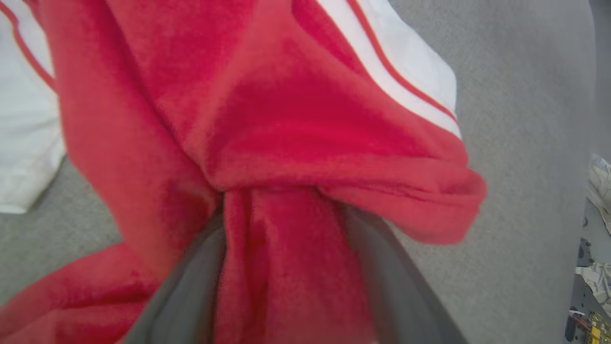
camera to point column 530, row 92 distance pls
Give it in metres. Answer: 0.155 metres
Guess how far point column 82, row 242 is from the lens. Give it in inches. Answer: 3.3 inches
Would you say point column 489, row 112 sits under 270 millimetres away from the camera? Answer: yes
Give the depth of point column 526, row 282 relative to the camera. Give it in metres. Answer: 0.123 metres
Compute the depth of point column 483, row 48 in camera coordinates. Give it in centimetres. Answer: 15.2 centimetres
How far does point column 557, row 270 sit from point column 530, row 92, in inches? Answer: 4.6 inches
